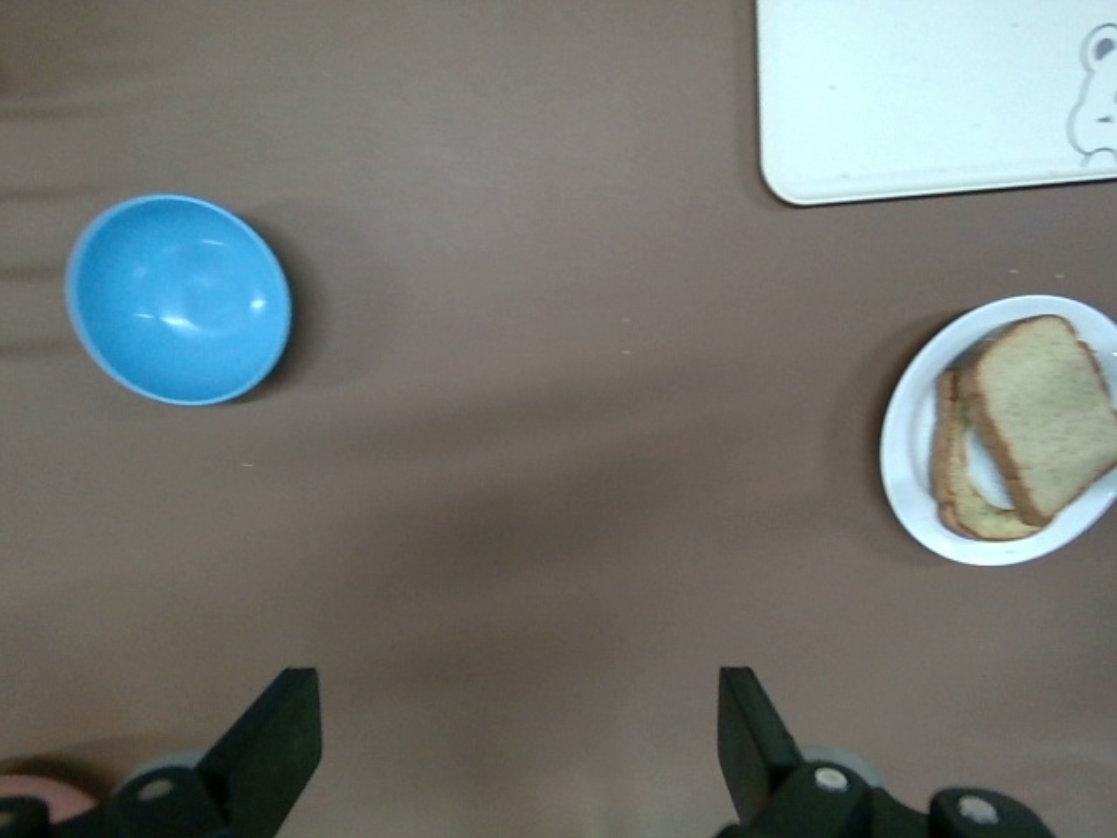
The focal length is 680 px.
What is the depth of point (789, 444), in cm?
54.9
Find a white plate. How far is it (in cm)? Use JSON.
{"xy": [910, 419], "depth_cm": 53.5}
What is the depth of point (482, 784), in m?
0.591
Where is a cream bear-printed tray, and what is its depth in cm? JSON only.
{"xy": [890, 96], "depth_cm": 49.5}
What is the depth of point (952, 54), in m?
0.492
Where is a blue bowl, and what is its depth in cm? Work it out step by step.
Pixel: (177, 288)
Edge pixels: (178, 196), (178, 404)
Apparent span = 404 - 196 = 208 px
True span ~ 13.7 cm
Depth = focal length * true span / apparent span = 680 * 13.7 / 208 = 44.8 cm
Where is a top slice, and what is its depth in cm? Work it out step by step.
Pixel: (1037, 393)
Edge pixels: (1004, 332), (1084, 489)
Apparent span = sqrt((1084 - 1004)**2 + (489 - 332)**2) = 176 px
True span ~ 13.8 cm
Depth = focal length * true span / apparent span = 680 * 13.8 / 176 = 53.3 cm
